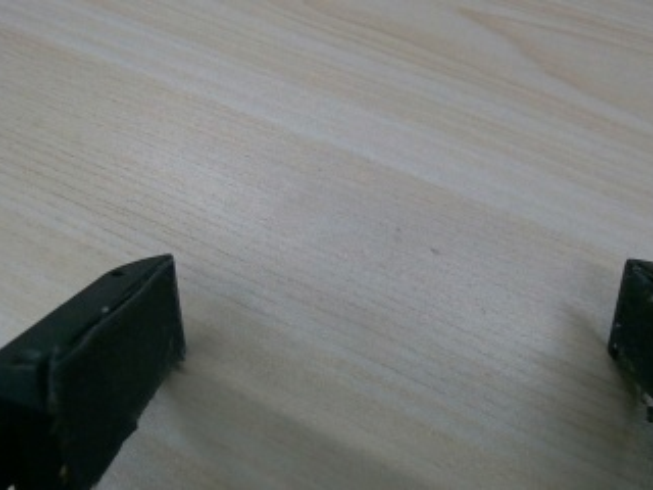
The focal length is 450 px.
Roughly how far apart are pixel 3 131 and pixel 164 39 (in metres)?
0.054

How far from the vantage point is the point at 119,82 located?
137 millimetres

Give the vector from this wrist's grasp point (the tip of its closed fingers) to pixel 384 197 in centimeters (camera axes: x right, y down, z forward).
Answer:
(-0.1, -1.9, 0.3)

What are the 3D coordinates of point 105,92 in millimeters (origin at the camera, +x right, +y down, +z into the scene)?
(-65, -45, 136)

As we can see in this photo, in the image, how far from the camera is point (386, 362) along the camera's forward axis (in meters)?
0.096

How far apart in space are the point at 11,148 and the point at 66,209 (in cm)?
2.9

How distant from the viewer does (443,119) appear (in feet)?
0.411

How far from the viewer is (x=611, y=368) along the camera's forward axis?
9.2 centimetres

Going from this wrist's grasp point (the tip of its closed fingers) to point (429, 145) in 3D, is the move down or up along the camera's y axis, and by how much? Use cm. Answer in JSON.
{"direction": "up", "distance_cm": 3.4}

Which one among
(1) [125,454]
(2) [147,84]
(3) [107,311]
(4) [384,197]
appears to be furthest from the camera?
(2) [147,84]

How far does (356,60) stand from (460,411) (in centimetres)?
10.5

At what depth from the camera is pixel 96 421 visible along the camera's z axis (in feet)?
0.207

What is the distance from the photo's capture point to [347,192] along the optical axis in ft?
0.380

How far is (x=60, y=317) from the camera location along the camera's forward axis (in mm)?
64

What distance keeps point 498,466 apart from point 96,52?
0.160 m

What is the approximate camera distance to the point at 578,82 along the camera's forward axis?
0.129 m

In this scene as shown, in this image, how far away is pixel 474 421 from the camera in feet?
0.293

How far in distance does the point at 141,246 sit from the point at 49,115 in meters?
0.055

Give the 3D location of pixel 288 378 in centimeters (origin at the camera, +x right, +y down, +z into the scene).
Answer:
(-0.8, 2.9, 9.6)

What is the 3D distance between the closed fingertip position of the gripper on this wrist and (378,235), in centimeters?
1.0

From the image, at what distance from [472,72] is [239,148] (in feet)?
0.243

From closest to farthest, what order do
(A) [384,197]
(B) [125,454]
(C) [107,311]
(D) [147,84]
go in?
1. (C) [107,311]
2. (B) [125,454]
3. (A) [384,197]
4. (D) [147,84]

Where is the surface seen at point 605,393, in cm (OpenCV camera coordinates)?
(5.9, 3.2, 9.0)

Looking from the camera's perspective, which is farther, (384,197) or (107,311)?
(384,197)

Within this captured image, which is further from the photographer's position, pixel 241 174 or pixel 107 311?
pixel 241 174

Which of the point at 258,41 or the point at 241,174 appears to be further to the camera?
the point at 258,41

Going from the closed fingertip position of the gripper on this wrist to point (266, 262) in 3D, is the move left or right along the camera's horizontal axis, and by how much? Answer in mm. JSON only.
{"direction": "left", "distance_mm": 31}
